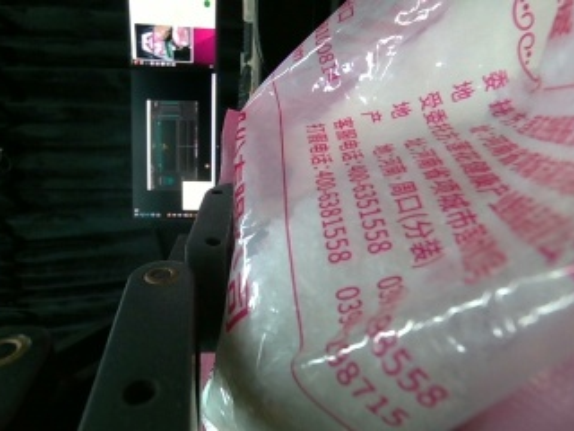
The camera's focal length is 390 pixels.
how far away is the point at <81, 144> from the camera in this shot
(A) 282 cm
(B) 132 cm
A
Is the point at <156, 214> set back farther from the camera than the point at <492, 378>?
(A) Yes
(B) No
A
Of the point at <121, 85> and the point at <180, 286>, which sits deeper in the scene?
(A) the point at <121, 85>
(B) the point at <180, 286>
A
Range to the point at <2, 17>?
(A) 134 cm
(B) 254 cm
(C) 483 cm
B
